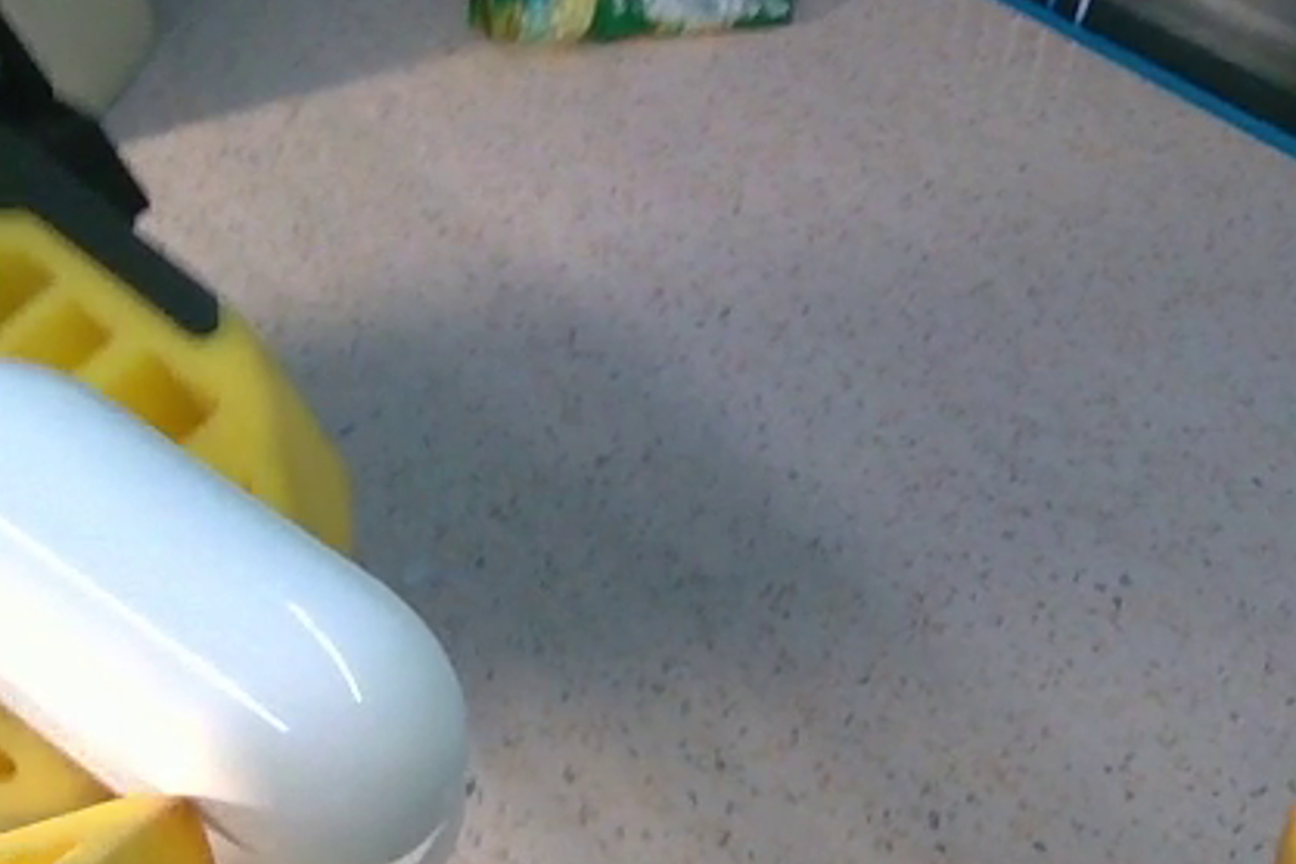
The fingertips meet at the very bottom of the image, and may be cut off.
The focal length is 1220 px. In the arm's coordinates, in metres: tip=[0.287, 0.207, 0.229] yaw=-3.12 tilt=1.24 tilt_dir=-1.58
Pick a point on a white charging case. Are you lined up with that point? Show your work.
White charging case: at (135, 604)
Going straight down, the gripper lands: below the picture
Error right in the picture ≈ -0.048 m
Error up in the picture ≈ 0.015 m
Picture right, in the arm's axes = (cos(yaw), sin(yaw)) = (cos(-3.12), sin(-3.12)) = (-1.000, -0.022)
Picture up, in the arm's axes = (-sin(yaw), cos(yaw)) = (0.022, -1.000)
Move = error right × picture right + error up × picture up = -0.048 × (-1.000, -0.022) + 0.015 × (0.022, -1.000) = (0.048, -0.014) m
New position = tip + move = (0.287, 0.207) + (0.048, -0.014) = (0.335, 0.193) m
Length of the move = √(0.048² + (-0.014)²) = 0.050 m
Lined up (within 0.02 m)? 0.050 ≥ 0.02, so no
